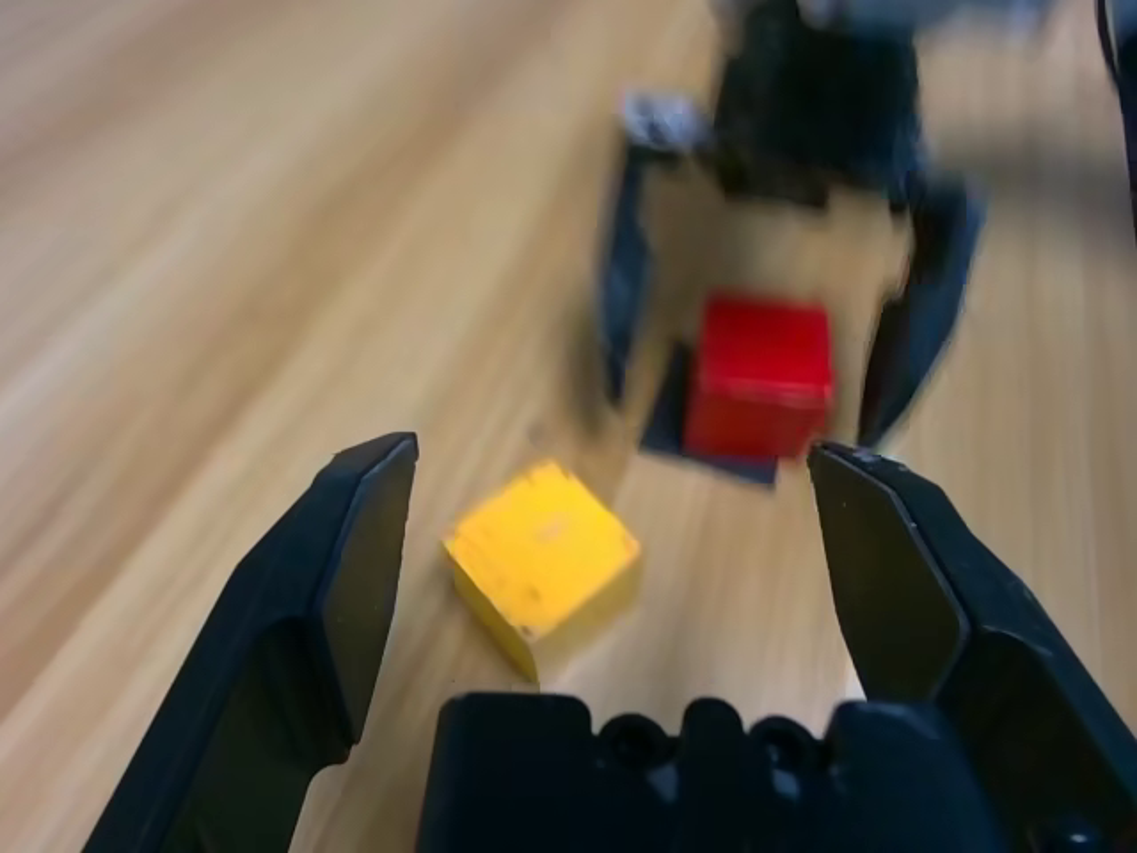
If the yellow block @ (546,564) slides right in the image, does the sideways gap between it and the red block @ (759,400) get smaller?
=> yes
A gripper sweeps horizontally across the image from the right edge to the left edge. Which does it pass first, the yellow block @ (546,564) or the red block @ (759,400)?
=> the red block
